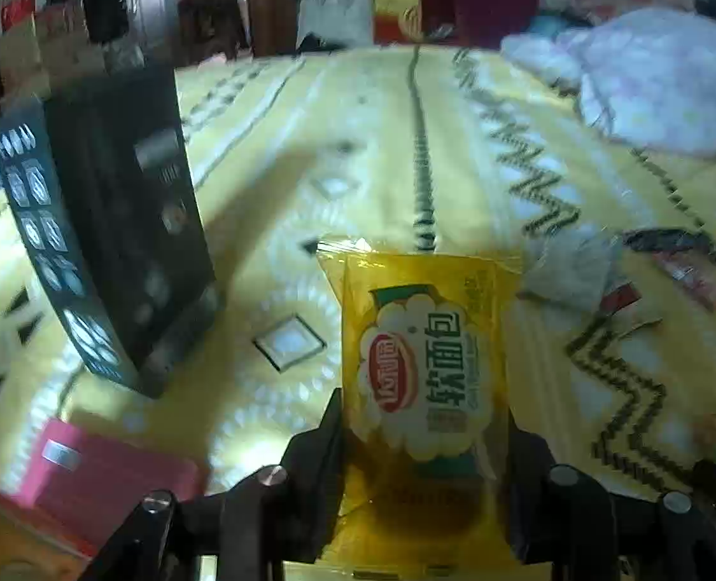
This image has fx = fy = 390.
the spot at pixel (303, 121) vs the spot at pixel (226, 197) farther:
spot at pixel (303, 121)
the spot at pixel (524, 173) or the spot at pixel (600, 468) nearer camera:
spot at pixel (600, 468)
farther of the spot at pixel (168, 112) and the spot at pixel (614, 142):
spot at pixel (614, 142)
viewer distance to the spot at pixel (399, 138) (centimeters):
48
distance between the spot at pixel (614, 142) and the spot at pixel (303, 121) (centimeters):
48
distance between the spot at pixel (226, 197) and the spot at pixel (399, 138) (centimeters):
23
